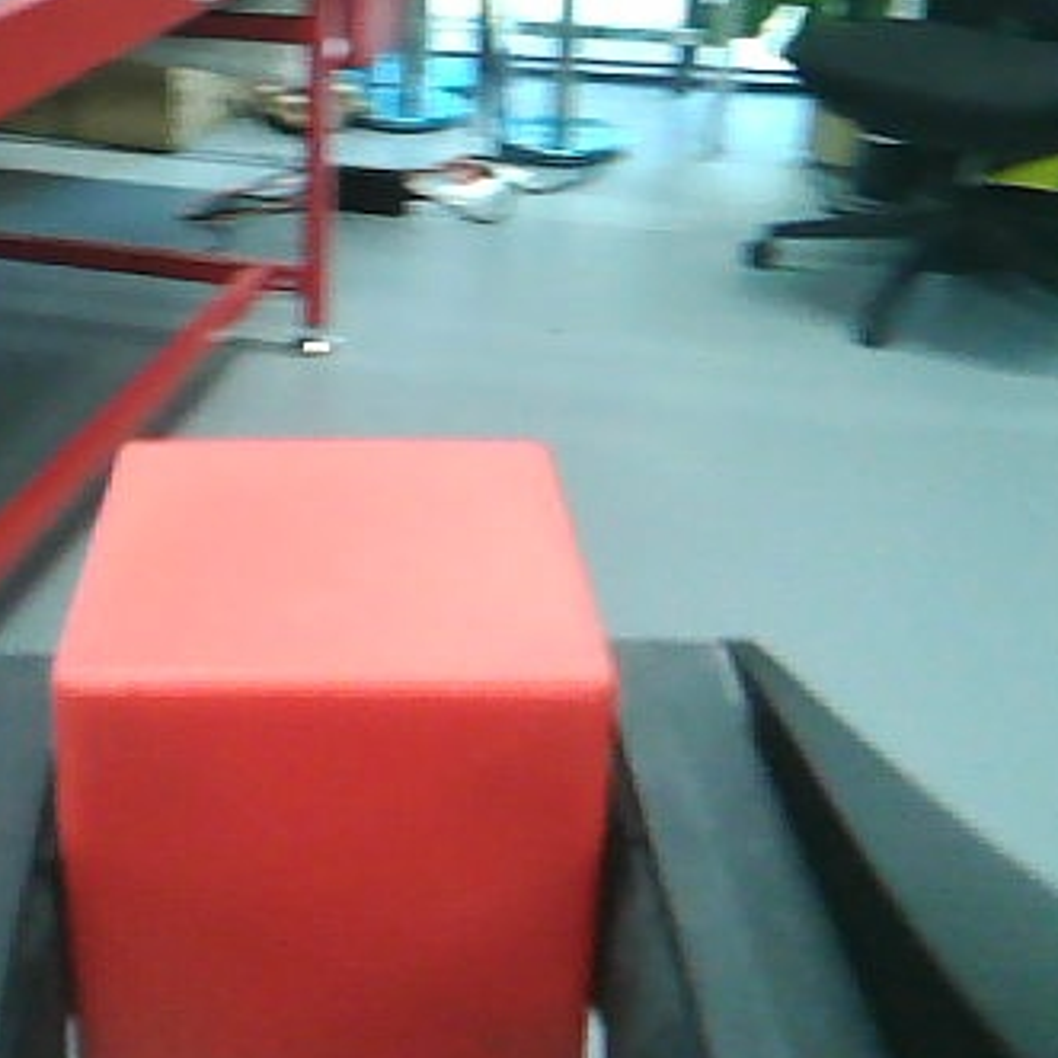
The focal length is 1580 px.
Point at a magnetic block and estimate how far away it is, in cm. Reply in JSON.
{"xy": [337, 685], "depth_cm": 8.9}
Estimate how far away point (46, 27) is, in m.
1.615
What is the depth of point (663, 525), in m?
2.115
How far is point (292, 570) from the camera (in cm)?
9.9
